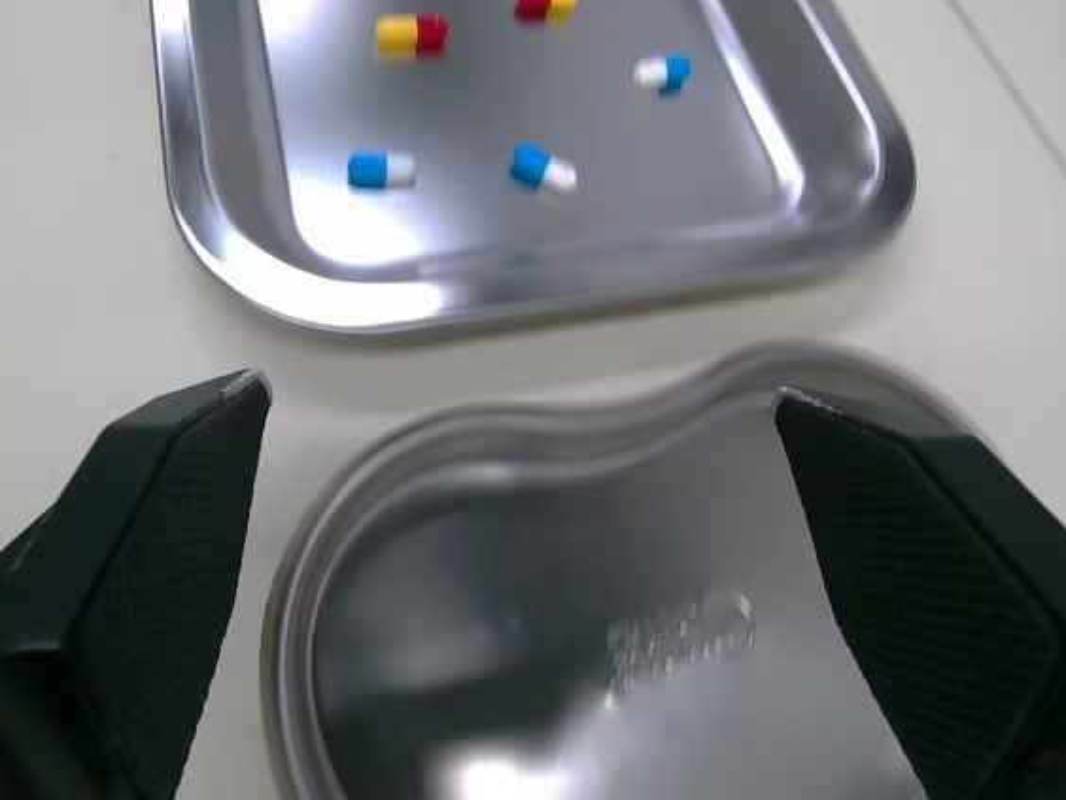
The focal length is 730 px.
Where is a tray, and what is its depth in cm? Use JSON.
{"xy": [768, 174], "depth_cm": 23.6}
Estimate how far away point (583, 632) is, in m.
0.163
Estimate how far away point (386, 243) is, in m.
0.199
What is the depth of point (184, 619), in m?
0.070
